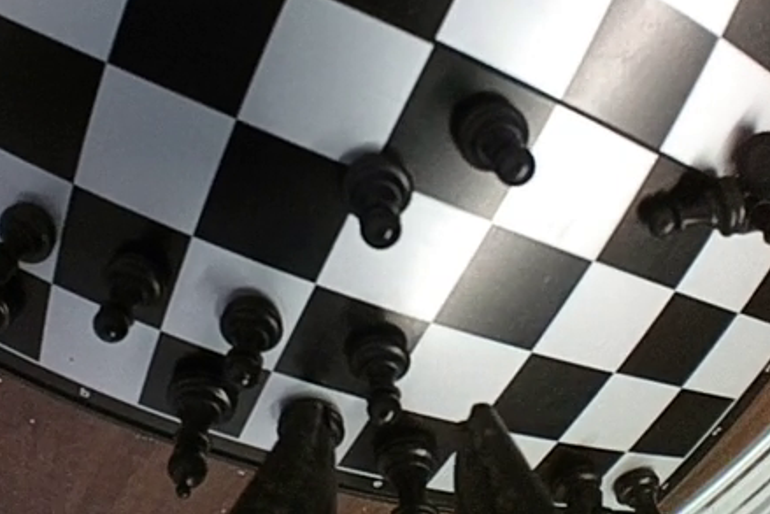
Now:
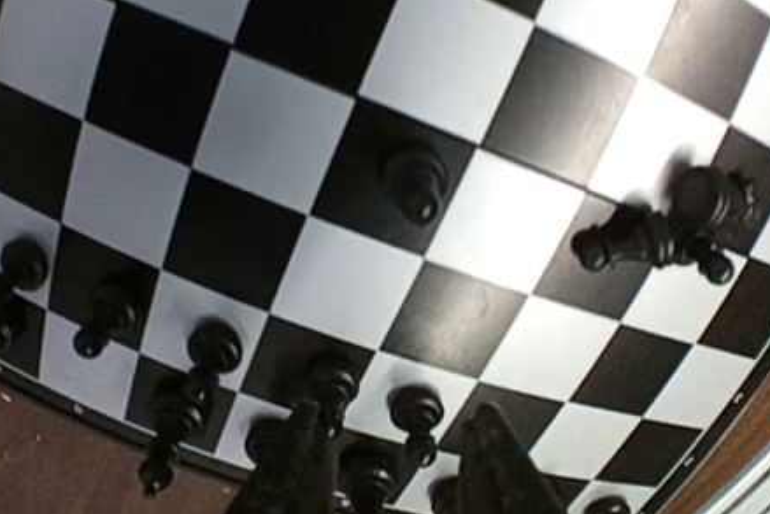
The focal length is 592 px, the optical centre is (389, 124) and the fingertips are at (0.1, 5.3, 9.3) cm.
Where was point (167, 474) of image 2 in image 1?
[201, 468]
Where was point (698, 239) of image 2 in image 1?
[762, 207]
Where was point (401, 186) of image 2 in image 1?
[488, 143]
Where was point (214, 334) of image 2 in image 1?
[253, 309]
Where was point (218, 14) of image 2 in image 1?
out of view
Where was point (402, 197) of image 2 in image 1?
[493, 155]
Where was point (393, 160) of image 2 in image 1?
[472, 115]
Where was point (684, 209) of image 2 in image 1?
[752, 176]
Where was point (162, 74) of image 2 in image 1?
[207, 9]
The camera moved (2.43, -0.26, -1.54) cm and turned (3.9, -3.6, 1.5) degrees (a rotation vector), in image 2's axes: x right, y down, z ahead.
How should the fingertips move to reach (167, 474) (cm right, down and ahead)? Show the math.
In image 1: (201, 468)
Lens distortion: too large to triangulate
Depth: about 13.3 cm
Right of the camera: about -6.0 cm
Down from the camera: about 9.4 cm
From the fingertips = (right, down, depth) - fingertips = (-6.0, 9.4, 13.3) - (0.1, 5.3, 9.3) = (-6.1, 4.1, 4.0) cm
Between the fingers? no
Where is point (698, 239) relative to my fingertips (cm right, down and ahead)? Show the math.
In image 1: (762, 207)
Lens distortion: too large to triangulate
Depth: about 14.0 cm
Right of the camera: about 8.2 cm
Down from the camera: about 3.0 cm
From the fingertips = (right, down, depth) - fingertips = (8.2, 3.0, 14.0) - (0.1, 5.3, 9.3) = (8.1, -2.3, 4.7) cm
Between the fingers? no
